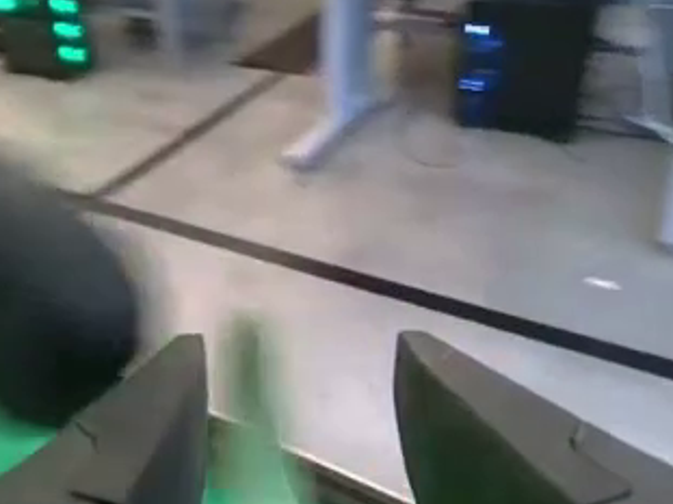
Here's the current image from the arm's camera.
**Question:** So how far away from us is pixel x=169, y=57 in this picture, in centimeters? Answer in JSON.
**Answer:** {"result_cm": 329.8}

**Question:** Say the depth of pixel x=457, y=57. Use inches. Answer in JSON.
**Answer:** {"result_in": 106.9}

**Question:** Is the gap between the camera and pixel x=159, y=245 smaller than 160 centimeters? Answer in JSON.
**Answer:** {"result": false}

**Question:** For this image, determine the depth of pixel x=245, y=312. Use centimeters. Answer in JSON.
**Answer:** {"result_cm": 184.6}

